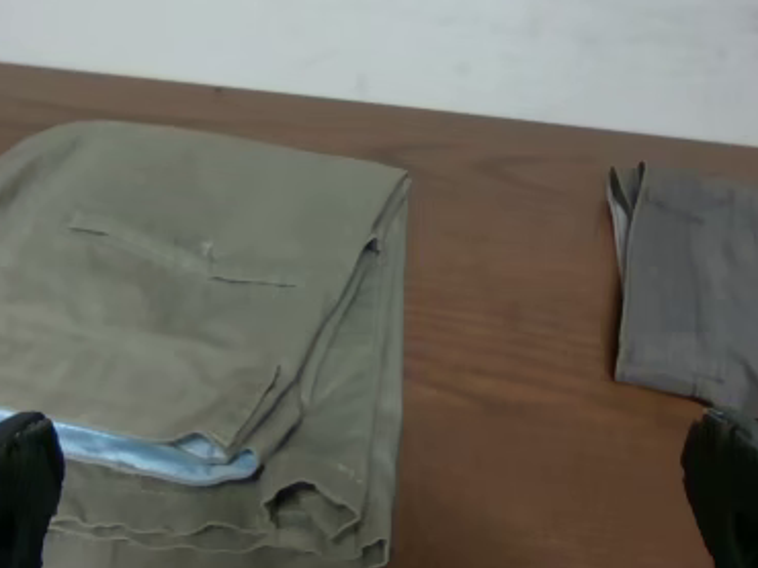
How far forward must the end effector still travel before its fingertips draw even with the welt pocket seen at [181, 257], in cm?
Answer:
Approx. 23 centimetres.
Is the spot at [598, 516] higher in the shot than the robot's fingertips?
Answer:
No.
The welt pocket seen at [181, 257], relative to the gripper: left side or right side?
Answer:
It's left for the welt pocket seen at [181, 257].
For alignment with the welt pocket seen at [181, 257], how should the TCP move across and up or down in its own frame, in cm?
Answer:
Move 10 centimetres left and 10 centimetres down.
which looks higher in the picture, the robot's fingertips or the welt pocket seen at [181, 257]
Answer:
In the picture, the welt pocket seen at [181, 257] appears higher than the robot's fingertips.
